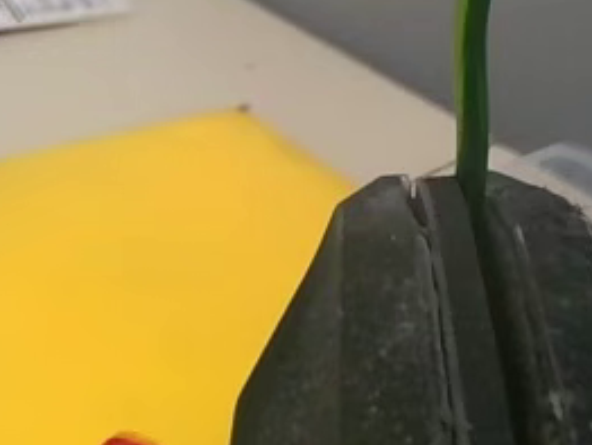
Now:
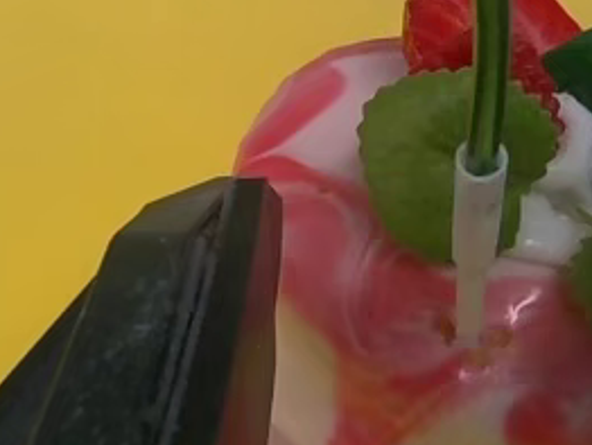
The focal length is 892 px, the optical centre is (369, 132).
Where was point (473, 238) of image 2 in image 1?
out of view
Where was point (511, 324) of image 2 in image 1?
out of view
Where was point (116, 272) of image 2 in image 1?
on the gripper
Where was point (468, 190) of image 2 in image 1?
out of view
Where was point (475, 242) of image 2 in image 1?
out of view
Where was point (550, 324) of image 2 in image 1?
out of view
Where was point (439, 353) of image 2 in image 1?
out of view
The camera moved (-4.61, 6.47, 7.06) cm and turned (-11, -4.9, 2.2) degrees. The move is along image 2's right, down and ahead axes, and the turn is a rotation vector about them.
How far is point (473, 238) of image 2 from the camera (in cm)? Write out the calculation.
In image 1: out of view, so can't triangulate
Depth ≈ 9.5 cm
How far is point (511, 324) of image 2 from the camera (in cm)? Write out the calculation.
In image 1: out of view, so can't triangulate
Depth ≈ 10.1 cm
